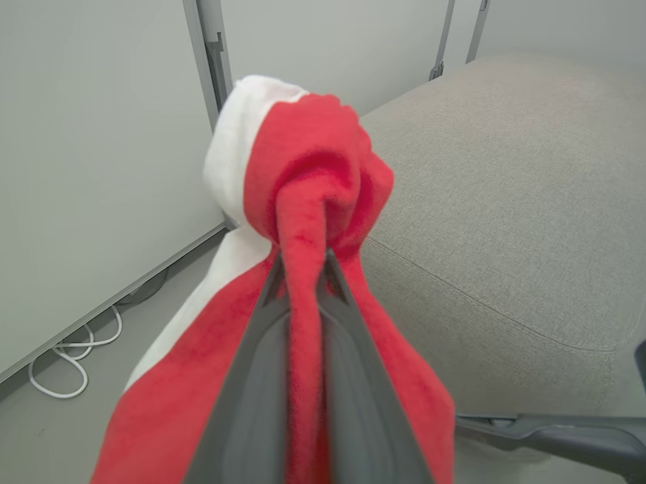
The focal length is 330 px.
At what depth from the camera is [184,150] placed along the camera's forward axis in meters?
0.658

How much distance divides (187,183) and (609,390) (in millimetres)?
741

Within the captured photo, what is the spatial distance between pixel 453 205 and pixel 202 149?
523 mm

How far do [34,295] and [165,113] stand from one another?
15.72 inches

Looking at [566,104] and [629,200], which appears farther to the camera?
[566,104]

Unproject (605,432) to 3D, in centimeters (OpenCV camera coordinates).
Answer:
(9.6, 6.5, 11.0)

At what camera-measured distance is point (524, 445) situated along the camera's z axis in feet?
0.399

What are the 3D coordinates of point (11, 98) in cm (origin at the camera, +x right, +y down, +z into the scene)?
(-42.4, -19.6, 41.2)

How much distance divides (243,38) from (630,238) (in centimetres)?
71.8

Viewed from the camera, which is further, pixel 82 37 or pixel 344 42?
pixel 344 42

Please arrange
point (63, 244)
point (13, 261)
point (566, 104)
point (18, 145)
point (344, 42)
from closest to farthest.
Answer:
point (18, 145) < point (13, 261) < point (63, 244) < point (566, 104) < point (344, 42)

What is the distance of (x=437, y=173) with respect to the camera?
478 mm

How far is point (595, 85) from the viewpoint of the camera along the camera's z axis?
0.732 meters

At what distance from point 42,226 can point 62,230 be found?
0.032 m

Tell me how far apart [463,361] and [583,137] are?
1.481 feet

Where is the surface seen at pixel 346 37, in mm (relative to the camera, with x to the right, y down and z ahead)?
(63, -550, 862)

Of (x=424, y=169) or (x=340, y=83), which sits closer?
(x=424, y=169)

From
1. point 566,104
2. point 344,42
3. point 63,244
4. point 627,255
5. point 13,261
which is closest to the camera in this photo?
point 627,255

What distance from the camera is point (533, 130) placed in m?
0.559

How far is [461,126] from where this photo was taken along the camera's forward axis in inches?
22.74

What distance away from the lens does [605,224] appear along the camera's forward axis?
407mm

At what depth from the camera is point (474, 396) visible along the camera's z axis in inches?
15.39

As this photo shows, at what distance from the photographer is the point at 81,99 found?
18.81 inches
